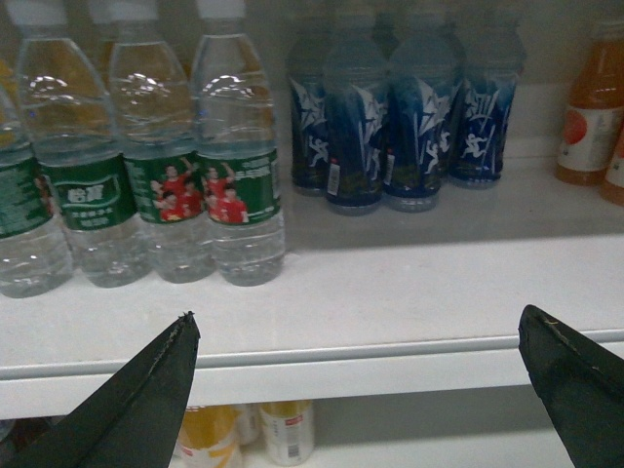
1. How far back from the lens is the spot at pixel [37, 63]?
26.7 centimetres
2. camera to the spot at pixel [260, 224] distance pls
31.8 centimetres
3. What's the 3D distance the white shelf seen at [390, 292] to the spot at pixel [452, 205]?
20.1 centimetres
4. Less than 76 centimetres from the camera: is that where the white shelf seen at [390, 292] is?
yes
5. what's the real distance the spot at pixel [334, 261] to the spot at pixel [557, 205]
30.4 centimetres
6. distance from the spot at pixel [260, 224] to the spot at pixel [258, 104]?
9.3 centimetres
7. what depth is the spot at pixel [258, 104] at
28.1 centimetres
8. Could you estimate how far the spot at pixel [334, 261] is from the camera?
38.3 centimetres
